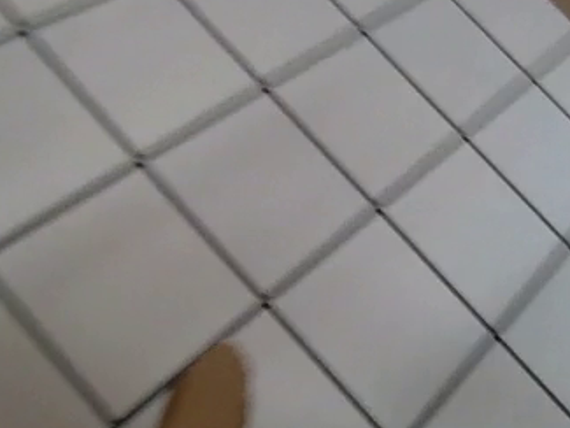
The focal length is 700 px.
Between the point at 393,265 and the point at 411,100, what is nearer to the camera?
the point at 393,265

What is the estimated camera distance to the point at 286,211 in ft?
1.277

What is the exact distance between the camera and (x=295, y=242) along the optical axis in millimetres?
382

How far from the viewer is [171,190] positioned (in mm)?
368

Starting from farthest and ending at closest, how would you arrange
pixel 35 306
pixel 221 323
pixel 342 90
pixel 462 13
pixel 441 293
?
1. pixel 462 13
2. pixel 342 90
3. pixel 441 293
4. pixel 221 323
5. pixel 35 306

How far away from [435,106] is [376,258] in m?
0.136

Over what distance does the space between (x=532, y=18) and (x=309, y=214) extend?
29.8 cm

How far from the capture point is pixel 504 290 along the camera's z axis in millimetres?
422

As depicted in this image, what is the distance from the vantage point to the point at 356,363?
360 mm

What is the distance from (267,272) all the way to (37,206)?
121 millimetres

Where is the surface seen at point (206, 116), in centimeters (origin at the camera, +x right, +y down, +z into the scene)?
(-4.5, -5.5, 40.0)

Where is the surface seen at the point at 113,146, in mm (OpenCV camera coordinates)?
(-91, -36, 367)

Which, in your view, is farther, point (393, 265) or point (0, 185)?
point (393, 265)

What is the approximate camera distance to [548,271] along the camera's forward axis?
443mm

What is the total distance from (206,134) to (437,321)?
168 mm

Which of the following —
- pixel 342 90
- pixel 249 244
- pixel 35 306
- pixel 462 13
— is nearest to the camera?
pixel 35 306

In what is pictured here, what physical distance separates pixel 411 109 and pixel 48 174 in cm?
24.1

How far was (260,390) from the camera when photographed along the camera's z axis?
0.333 m

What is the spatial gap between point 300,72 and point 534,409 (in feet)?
0.801

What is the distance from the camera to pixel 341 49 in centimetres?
46.8

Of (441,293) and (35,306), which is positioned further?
(441,293)

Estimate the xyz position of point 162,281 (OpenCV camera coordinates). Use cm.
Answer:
(-6.1, 3.4, 34.1)

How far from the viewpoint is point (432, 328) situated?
38.8cm
